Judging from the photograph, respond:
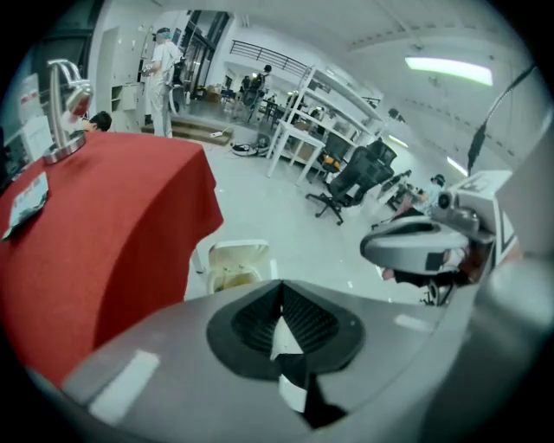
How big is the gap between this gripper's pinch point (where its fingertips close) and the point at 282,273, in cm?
98.8

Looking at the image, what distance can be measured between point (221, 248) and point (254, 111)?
3871 millimetres

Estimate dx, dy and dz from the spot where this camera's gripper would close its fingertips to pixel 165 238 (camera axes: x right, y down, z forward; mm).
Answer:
(-200, -16, 71)

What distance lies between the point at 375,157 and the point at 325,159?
1.21m

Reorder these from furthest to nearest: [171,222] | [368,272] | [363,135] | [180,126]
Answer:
[363,135], [180,126], [368,272], [171,222]

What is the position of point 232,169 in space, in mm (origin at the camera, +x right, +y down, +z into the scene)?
(-645, -665, 1721)

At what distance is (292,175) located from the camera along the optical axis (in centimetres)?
232.5

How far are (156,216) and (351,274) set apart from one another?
1623mm

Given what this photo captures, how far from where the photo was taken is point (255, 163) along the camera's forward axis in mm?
2092

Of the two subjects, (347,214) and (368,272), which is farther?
(347,214)

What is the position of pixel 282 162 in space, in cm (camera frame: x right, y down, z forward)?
(8.9, -112.6, 259.2)

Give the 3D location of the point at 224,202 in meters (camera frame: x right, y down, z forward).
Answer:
(-0.548, -0.147, 1.272)

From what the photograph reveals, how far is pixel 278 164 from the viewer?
239.8 cm

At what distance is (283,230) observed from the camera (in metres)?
1.33

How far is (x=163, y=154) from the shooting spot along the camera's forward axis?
20.7 centimetres

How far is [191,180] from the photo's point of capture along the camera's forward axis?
25.4 cm

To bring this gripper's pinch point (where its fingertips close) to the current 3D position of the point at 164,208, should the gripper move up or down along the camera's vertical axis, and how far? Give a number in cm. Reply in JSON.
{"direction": "up", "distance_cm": 6.5}

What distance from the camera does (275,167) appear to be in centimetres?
228.6

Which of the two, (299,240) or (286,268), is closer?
(286,268)

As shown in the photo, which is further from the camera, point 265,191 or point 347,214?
point 347,214

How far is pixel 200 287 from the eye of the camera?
2.298 ft

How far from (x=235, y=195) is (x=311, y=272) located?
110.5 centimetres

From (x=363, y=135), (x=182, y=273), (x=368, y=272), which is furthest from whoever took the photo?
(x=363, y=135)

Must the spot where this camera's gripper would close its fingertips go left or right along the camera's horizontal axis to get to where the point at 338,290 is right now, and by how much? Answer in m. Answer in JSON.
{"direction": "right", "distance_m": 0.568}

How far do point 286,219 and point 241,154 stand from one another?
1.44 m

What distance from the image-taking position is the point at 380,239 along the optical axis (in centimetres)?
10.6

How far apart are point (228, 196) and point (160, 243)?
4.111ft
